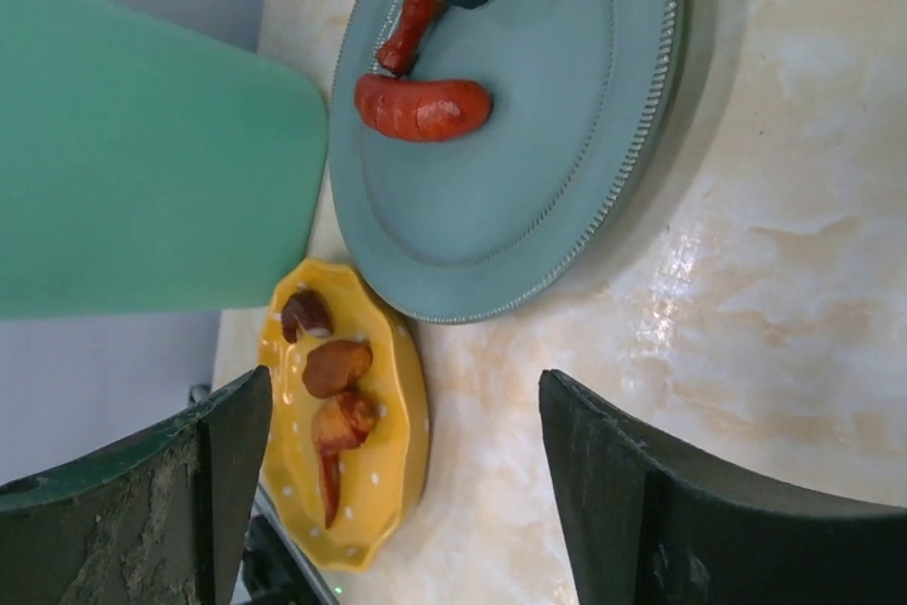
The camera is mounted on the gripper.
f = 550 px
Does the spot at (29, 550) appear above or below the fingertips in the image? below
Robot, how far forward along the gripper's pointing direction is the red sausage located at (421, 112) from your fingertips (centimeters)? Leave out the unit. 14.9
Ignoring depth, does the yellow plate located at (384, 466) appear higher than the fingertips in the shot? no
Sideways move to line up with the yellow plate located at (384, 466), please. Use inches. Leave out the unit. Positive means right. -0.6
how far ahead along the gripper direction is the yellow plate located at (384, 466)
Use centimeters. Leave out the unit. 5.1
